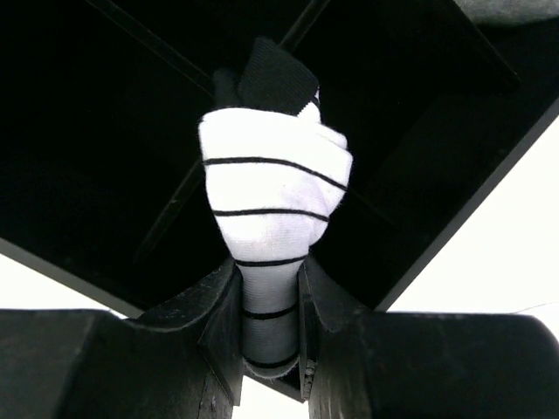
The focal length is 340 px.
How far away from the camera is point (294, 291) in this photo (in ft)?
0.298

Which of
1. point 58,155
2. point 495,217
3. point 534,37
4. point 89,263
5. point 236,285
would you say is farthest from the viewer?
point 495,217

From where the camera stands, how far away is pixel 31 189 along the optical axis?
0.133m

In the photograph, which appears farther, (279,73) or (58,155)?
(58,155)

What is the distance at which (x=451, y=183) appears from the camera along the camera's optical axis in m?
0.140

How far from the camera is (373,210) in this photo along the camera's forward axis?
0.485 feet

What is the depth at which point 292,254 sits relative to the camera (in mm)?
110

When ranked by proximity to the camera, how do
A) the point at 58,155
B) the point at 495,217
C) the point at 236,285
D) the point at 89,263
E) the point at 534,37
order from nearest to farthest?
the point at 236,285 < the point at 89,263 < the point at 534,37 < the point at 58,155 < the point at 495,217

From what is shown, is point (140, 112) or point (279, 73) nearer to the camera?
point (279, 73)

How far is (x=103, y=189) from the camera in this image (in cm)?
17.2

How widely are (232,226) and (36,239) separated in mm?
67

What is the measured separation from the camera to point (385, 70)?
17.7 cm

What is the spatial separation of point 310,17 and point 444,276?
0.591 feet

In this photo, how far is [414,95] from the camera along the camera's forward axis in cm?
18.3

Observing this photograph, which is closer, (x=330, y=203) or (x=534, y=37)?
(x=330, y=203)

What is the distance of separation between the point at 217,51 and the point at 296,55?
0.125 ft

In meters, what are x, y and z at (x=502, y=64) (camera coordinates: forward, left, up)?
(0.134, -0.085, 0.057)

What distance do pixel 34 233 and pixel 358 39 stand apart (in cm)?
16.2

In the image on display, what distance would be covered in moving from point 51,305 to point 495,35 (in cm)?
27.0

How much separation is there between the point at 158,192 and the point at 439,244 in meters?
0.137

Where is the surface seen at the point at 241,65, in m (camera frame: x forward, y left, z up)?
(0.168, 0.022, 0.070)

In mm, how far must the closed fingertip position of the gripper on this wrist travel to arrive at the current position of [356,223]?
47

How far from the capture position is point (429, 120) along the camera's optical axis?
7.06 inches

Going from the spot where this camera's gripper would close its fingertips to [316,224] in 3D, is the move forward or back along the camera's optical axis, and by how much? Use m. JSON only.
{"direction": "back", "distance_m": 0.036}

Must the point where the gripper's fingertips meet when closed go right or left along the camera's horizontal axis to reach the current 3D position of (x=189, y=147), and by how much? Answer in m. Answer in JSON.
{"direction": "left", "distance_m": 0.045}

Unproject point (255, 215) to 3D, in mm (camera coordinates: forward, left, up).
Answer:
(106, 10, -2)

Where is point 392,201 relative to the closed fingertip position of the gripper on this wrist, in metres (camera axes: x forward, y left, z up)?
(0.016, -0.056, 0.022)
